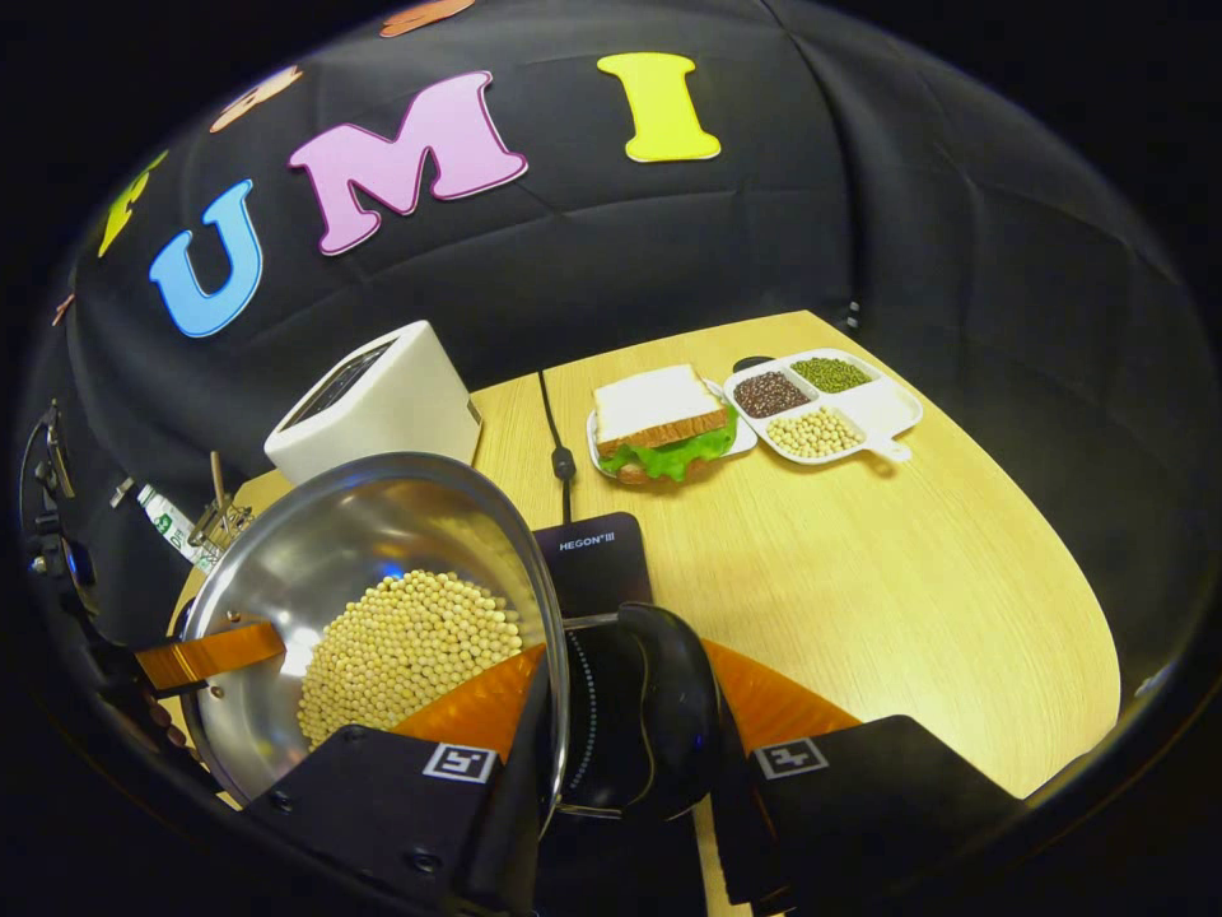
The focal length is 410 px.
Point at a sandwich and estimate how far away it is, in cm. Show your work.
Position in the image: (665, 424)
Edges: (596, 426), (736, 421)
Apparent size = √((736 − 596)² + (426 − 421)²) = 140 px
Real size ≈ 10.7 cm
Depth = focal length × real size / apparent size = 410 × 10.7 / 140 = 31.3 cm
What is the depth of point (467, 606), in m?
0.185
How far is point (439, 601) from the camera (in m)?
0.191
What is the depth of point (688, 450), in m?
0.289
